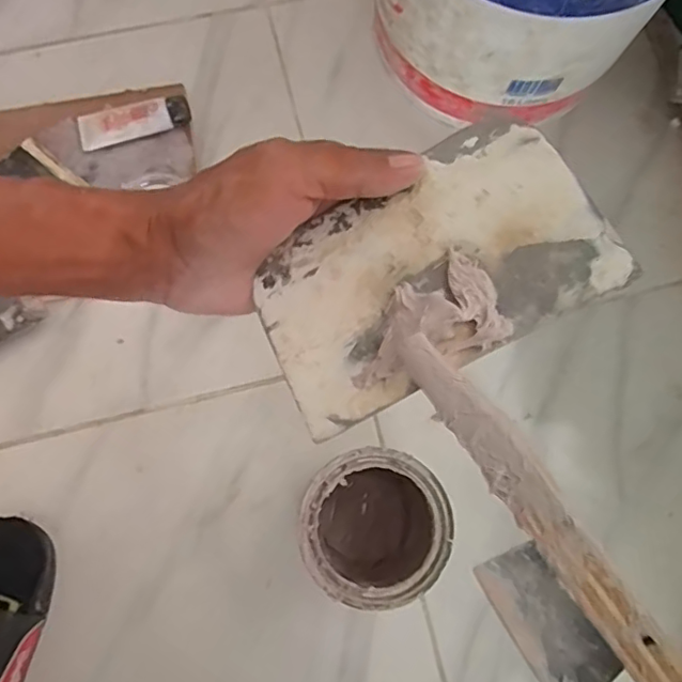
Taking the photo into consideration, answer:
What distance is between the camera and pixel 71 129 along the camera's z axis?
22.59 inches

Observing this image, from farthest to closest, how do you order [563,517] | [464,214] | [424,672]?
[424,672]
[464,214]
[563,517]

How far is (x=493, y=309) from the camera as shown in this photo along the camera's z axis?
0.23 metres

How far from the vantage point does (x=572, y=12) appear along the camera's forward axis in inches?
17.03

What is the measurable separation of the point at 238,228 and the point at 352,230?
0.178 feet

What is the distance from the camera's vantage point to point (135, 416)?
53.6cm

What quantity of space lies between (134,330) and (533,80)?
1.380 feet

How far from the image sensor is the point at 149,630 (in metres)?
0.50

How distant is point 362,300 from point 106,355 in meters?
0.36

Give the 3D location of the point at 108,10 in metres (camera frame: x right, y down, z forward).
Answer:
(-0.245, -0.349, 0.625)

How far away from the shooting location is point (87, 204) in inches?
9.43

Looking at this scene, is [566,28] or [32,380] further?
[32,380]

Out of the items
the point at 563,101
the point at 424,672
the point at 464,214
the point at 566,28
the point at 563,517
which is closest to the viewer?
the point at 563,517

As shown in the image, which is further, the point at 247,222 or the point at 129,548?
the point at 129,548

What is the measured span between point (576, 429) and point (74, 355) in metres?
0.47

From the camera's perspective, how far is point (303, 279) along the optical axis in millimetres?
271

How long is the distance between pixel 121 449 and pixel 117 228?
33.6 centimetres

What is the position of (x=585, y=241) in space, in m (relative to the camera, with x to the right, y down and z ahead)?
(0.095, -0.039, 0.232)

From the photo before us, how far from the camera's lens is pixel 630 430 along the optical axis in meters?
0.55

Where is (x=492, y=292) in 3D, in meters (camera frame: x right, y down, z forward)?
(0.061, -0.019, 0.237)

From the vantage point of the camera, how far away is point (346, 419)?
9.83 inches

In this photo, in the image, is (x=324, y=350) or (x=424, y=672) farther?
(x=424, y=672)

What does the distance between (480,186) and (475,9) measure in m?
0.28
